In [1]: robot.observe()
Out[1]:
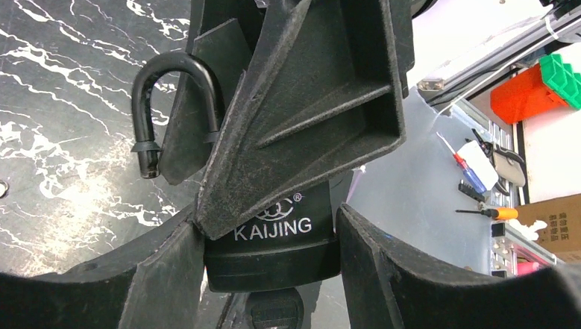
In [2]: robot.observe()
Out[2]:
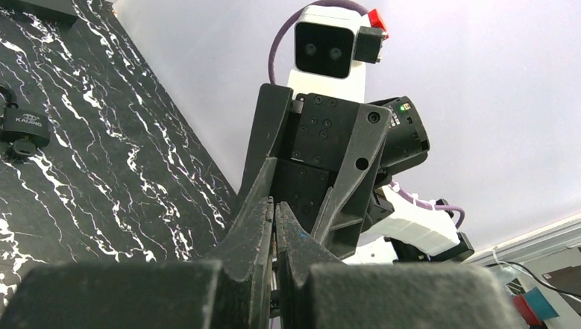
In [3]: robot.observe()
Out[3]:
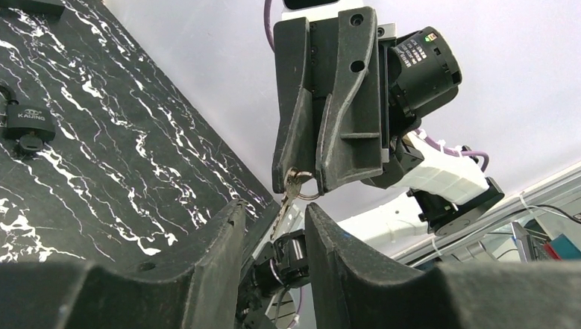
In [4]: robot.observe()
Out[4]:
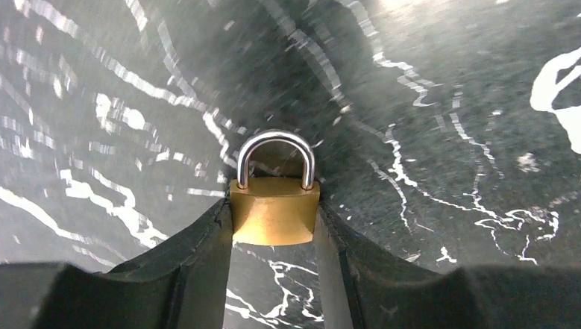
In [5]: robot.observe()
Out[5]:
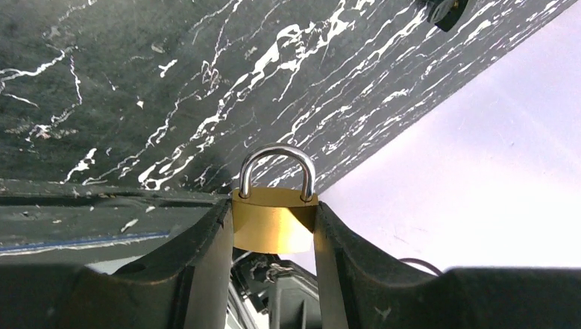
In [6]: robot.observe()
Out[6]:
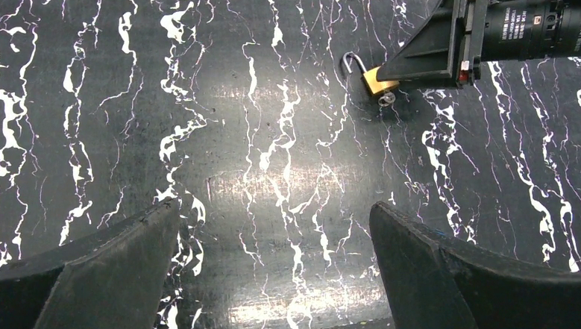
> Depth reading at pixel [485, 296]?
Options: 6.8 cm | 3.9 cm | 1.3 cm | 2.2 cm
6.8 cm
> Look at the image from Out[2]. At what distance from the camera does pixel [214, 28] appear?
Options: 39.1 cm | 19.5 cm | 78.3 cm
78.3 cm
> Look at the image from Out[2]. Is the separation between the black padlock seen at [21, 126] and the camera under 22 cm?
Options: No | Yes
No
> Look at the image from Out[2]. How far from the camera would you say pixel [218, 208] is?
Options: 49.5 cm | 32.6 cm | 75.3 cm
75.3 cm
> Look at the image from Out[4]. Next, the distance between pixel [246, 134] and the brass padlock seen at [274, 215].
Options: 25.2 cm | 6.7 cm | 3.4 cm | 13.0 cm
3.4 cm
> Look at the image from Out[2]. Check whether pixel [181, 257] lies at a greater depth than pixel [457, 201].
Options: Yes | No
No
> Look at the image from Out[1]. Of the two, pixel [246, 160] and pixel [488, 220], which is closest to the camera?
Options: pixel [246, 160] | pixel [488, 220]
pixel [246, 160]
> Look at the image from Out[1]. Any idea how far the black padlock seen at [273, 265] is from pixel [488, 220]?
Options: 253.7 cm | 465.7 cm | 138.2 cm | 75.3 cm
75.3 cm
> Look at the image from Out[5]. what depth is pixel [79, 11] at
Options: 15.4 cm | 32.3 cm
15.4 cm
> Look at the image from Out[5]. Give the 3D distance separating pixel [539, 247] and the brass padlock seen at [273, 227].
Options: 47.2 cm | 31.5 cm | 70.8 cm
70.8 cm
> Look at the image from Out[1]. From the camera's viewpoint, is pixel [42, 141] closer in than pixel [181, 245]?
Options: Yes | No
No
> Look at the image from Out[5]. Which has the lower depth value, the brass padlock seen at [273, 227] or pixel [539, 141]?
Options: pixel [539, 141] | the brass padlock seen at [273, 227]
the brass padlock seen at [273, 227]
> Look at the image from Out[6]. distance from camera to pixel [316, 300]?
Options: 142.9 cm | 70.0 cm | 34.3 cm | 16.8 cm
34.3 cm
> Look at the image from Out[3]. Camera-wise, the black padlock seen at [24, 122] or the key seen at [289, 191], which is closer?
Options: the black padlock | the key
the key
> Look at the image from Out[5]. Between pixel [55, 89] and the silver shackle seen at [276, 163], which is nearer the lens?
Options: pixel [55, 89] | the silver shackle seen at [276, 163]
pixel [55, 89]
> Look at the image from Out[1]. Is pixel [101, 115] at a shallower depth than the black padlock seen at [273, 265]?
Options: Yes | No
No
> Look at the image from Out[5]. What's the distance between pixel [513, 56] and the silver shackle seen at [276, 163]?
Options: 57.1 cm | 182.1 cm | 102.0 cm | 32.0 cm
57.1 cm
